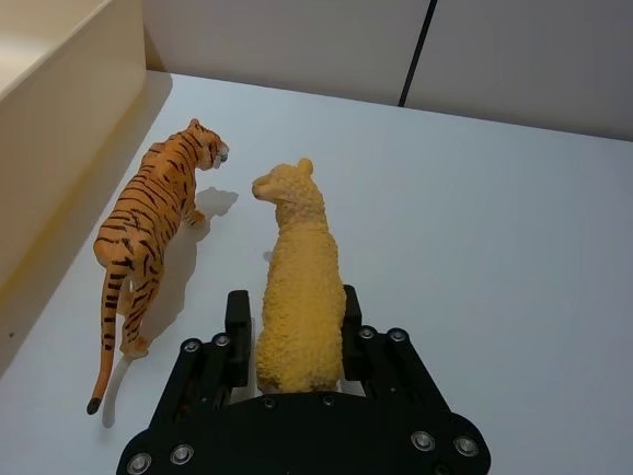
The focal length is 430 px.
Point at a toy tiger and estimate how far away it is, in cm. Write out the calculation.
Position in the image: (157, 198)
Edges: (93, 245), (162, 274)
Size in pixels = sqrt((162 - 93)^2 + (274 - 245)^2) = 75 px
Actual size: about 2.7 cm
Depth = focal length * actual size / size in pixels = 430 * 2.7 / 75 = 15.5 cm
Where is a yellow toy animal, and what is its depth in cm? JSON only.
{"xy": [298, 349], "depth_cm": 13.7}
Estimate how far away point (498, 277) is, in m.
0.219
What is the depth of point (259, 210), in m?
0.236
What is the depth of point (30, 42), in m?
0.310
